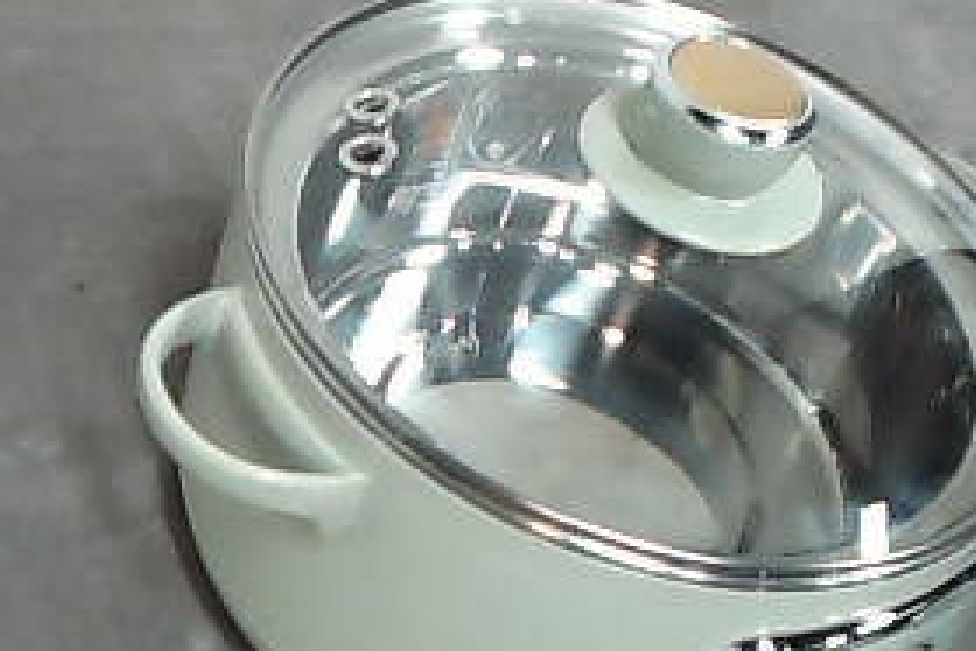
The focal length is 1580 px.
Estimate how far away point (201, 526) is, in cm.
47.0
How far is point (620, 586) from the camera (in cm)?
37.4
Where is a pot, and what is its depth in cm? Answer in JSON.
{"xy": [606, 425], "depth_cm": 58.1}
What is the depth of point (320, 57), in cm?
46.4
